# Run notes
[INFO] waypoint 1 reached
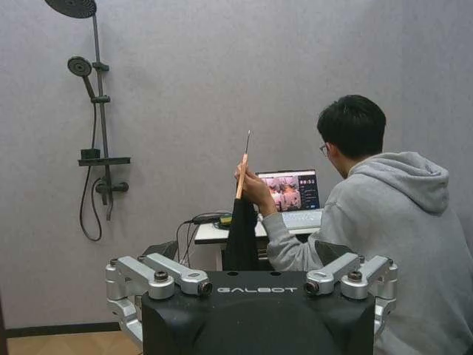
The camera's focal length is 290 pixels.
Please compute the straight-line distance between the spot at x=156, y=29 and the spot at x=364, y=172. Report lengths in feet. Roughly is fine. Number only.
5
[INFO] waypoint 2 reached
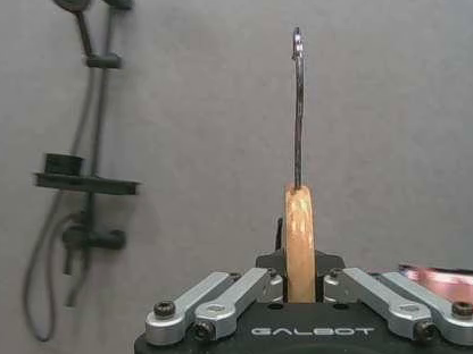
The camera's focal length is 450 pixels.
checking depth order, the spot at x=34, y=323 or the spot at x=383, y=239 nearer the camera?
spot at x=383, y=239
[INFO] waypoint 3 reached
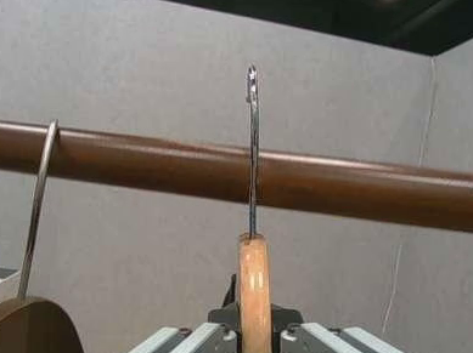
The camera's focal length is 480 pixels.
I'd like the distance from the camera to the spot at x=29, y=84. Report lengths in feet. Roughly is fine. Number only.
3
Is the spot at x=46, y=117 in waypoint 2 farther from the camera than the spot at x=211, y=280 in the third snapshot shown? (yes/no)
Yes
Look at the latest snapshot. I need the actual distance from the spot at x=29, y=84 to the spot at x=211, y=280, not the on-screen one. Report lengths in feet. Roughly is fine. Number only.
2
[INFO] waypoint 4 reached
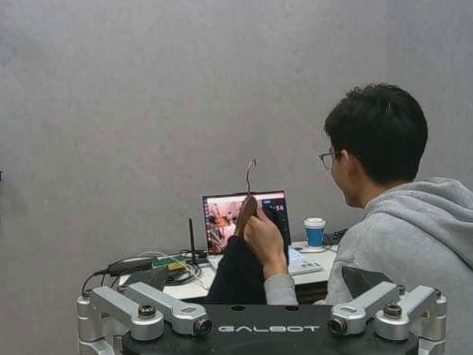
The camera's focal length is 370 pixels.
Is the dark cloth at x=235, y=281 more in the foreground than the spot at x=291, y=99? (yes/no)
Yes
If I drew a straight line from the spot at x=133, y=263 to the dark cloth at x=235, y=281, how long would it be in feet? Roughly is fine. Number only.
2
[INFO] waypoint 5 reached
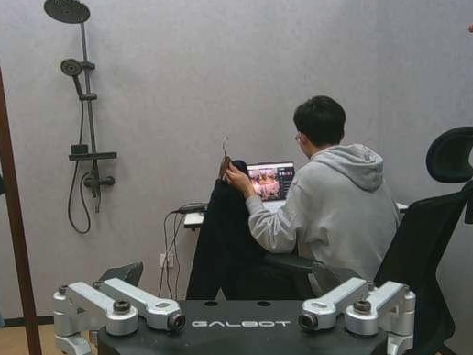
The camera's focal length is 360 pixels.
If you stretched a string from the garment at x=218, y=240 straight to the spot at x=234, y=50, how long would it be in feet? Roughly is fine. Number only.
4
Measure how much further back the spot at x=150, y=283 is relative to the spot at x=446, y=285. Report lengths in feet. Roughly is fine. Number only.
2
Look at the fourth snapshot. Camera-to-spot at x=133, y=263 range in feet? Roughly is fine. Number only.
4
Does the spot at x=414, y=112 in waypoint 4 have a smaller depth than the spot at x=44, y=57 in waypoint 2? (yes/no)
Yes
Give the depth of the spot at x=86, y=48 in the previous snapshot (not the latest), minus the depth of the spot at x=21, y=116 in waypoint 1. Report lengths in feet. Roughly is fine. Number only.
-1
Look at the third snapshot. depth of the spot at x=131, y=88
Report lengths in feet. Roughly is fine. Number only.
4
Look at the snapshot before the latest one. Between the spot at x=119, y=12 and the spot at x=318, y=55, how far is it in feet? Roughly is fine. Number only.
3
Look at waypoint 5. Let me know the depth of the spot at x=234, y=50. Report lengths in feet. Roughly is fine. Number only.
7
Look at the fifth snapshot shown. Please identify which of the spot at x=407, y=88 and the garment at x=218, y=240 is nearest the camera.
garment at x=218, y=240
